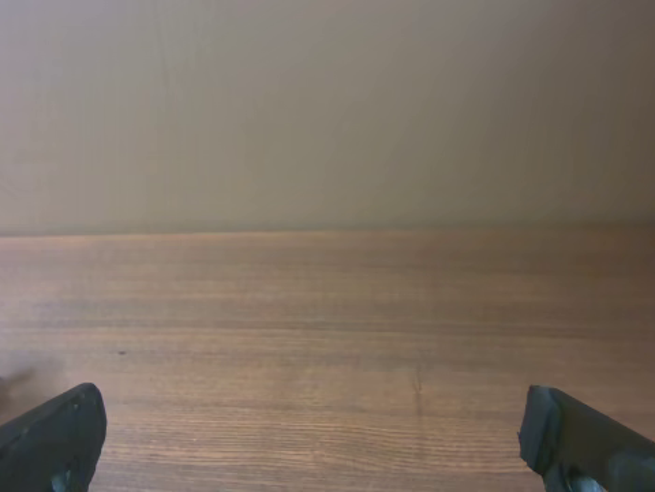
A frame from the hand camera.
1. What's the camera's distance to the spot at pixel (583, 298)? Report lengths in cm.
around 45.3 centimetres
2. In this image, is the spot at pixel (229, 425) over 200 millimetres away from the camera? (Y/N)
Y
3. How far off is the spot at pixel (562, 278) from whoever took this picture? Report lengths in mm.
around 490 millimetres
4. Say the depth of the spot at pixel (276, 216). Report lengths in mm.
around 645 millimetres
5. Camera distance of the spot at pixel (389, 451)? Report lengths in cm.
around 30.0 centimetres
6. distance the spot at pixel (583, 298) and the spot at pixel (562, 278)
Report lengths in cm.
around 4.2 centimetres
